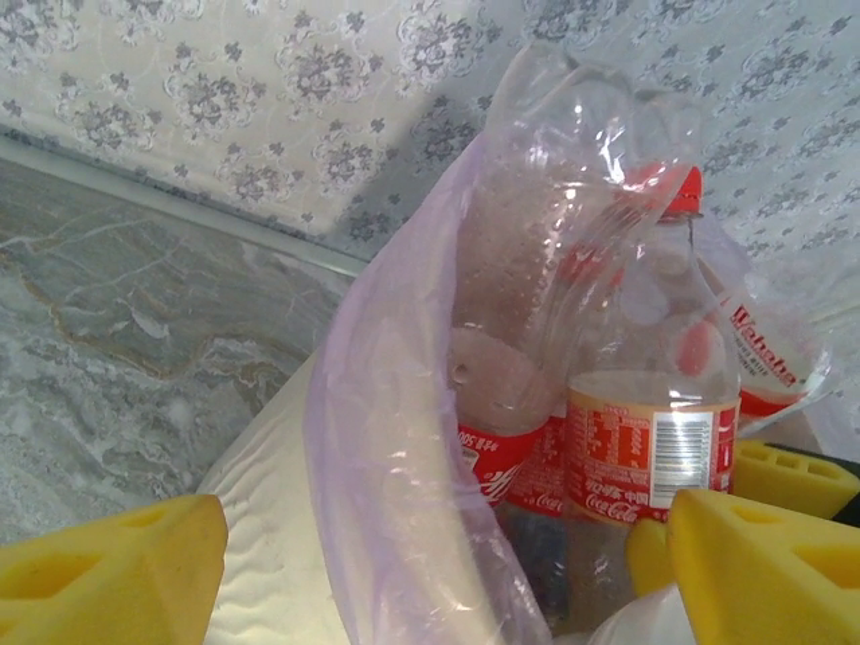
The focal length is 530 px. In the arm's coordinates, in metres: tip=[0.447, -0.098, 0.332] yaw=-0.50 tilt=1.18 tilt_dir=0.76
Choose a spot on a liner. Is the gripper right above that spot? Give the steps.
Liner: at (390, 457)
Spot straight below the gripper: (365, 549)
Error right in the picture ≈ -0.002 m
Error up in the picture ≈ 0.016 m
Picture right, in the arm's axes = (cos(yaw), sin(yaw)) = (cos(-0.50), sin(-0.50)) = (0.878, -0.479)
Picture up, in the arm's axes = (-sin(yaw), cos(yaw)) = (0.479, 0.878)
Move = error right × picture right + error up × picture up = -0.002 × (0.878, -0.479) + 0.016 × (0.479, 0.878) = (0.006, 0.015) m
New position = tip + move = (0.447, -0.098) + (0.006, 0.015) = (0.453, -0.083) m
Length of the move = √(0.006² + 0.015²) = 0.016 m
Lined up (within 0.02 m)? 0.016 < 0.02, so yes
